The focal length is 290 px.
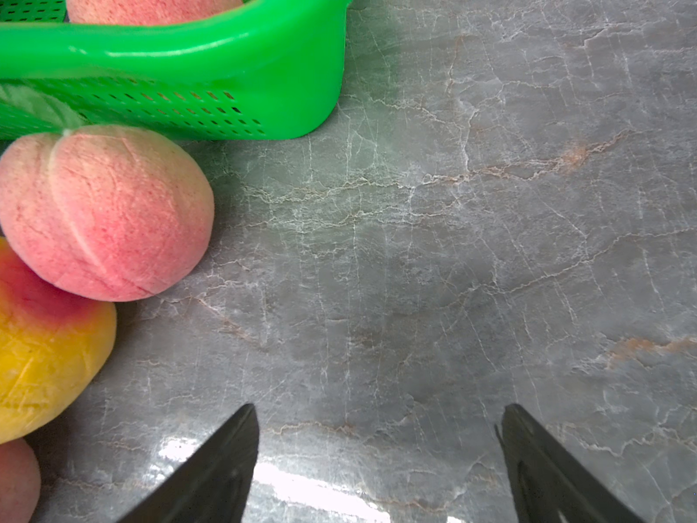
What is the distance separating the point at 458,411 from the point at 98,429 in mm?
187

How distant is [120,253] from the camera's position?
124 mm

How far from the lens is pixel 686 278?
5.42 inches

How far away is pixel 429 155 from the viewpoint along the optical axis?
17.1cm

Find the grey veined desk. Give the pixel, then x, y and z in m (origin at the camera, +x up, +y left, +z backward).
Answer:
[495,227], at (0.018, -0.082, -0.157)

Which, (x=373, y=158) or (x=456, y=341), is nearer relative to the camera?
(x=456, y=341)

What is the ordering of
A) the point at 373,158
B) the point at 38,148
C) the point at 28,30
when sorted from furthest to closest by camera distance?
1. the point at 373,158
2. the point at 38,148
3. the point at 28,30

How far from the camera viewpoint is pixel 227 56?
8.8cm

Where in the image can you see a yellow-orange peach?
(15, 344)

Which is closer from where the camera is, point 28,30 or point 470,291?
point 28,30

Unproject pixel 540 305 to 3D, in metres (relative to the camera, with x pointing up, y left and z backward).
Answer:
(-0.022, -0.101, -0.146)

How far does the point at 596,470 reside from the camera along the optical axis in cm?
12.9

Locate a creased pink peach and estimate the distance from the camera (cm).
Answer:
[103,212], 11.9 cm

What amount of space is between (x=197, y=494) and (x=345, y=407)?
3.48 inches

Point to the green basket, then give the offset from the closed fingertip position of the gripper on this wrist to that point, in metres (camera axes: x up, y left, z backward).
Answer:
(205,49), offset (0.105, 0.050, 0.009)

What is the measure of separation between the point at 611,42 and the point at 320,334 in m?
0.24

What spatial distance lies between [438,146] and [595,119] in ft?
0.31

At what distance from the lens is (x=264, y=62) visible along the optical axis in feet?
0.30

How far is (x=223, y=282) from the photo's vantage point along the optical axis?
6.87 inches

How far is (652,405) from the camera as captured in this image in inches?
5.12

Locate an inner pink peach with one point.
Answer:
[146,11]

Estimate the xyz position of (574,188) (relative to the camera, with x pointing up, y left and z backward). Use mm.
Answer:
(38, -128, -155)
